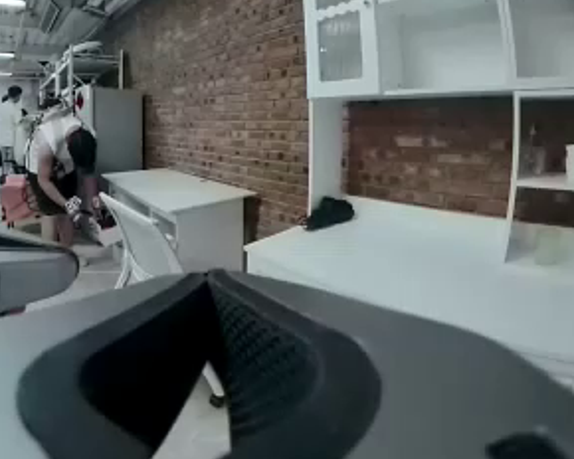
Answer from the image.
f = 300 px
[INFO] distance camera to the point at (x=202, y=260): 1.67m
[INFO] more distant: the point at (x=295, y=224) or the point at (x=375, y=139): the point at (x=295, y=224)
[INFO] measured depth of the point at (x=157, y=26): 2.09m
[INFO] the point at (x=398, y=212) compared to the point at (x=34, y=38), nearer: the point at (x=398, y=212)
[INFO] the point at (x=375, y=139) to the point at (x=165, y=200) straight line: 1.11m
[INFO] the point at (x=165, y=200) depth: 1.55m
